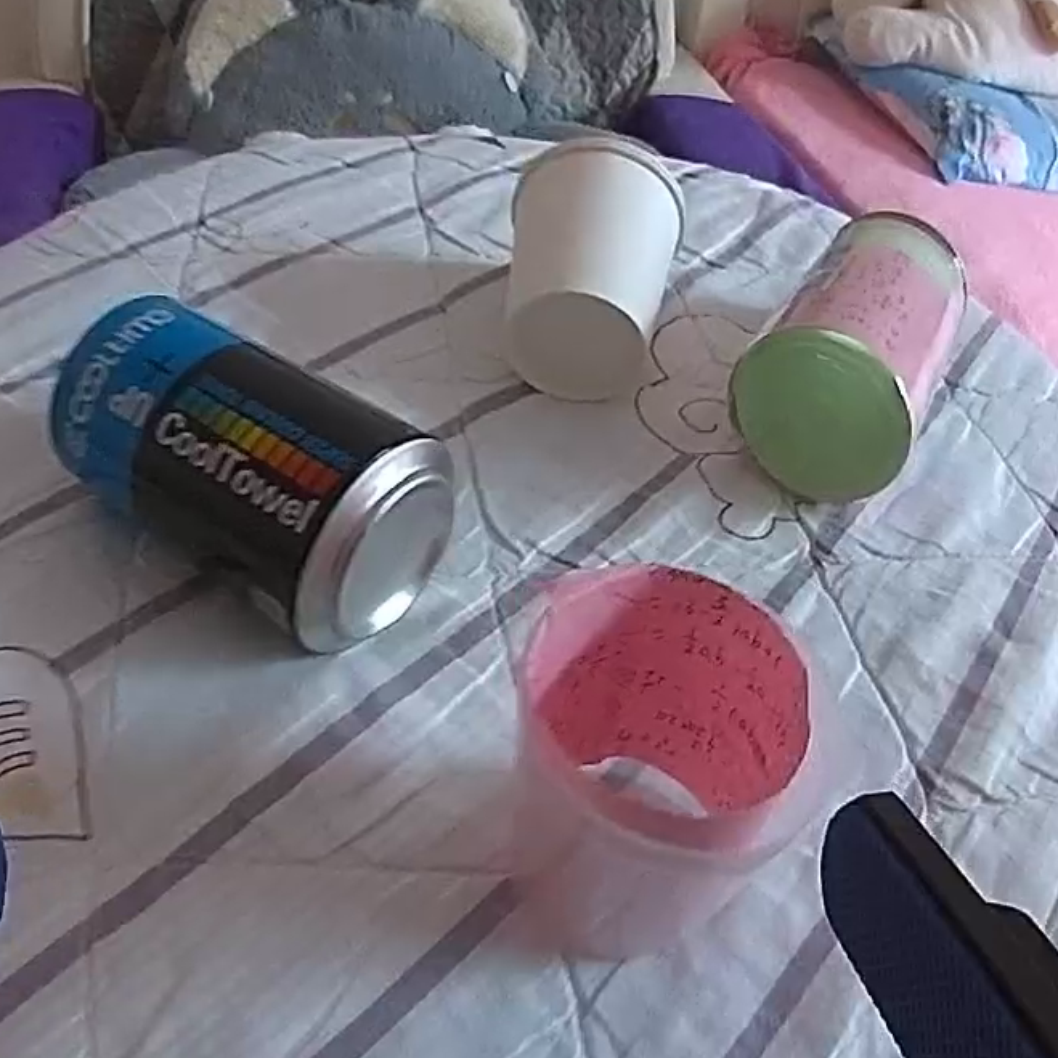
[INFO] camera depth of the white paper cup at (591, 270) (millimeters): 340
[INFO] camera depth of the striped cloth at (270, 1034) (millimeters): 192
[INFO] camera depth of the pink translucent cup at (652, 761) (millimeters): 215
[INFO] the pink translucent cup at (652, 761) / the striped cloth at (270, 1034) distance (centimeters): 10.5
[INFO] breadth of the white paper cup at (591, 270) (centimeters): 6.1
